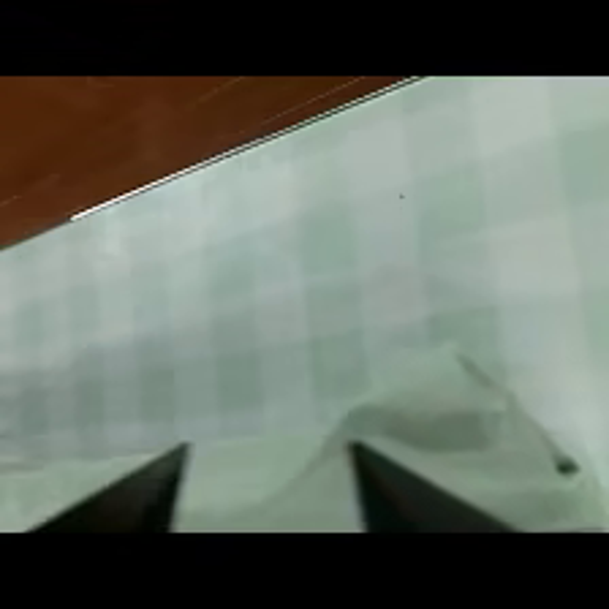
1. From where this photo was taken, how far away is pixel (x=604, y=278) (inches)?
I'd say 11.8 inches.
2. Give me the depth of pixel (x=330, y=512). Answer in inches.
It's roughly 14.9 inches from the lens.
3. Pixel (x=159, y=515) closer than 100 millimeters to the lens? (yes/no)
no
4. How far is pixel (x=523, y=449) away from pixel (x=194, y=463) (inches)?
8.7 inches
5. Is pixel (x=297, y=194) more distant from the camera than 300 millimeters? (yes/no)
yes
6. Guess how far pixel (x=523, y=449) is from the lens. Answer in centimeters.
Close to 31.5 centimeters.
